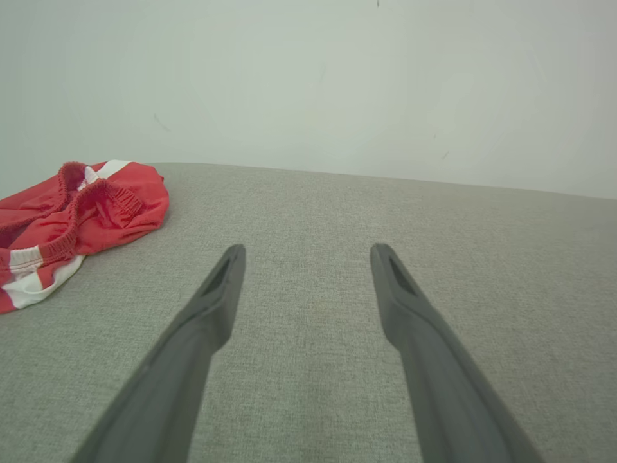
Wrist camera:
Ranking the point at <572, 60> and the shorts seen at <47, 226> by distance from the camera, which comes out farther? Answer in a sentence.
Between the point at <572, 60> and the shorts seen at <47, 226>, the more distant from the lens is the point at <572, 60>.
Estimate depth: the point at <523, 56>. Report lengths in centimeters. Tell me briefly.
The depth of the point at <523, 56> is 55.1 cm.
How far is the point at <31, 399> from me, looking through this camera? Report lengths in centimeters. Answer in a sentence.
The camera is separated from the point at <31, 399> by 16.9 cm.
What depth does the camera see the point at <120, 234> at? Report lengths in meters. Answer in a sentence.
From where the picture was taken, the point at <120, 234> is about 0.272 m away.
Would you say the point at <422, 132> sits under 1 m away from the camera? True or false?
true
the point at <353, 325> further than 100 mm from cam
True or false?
true
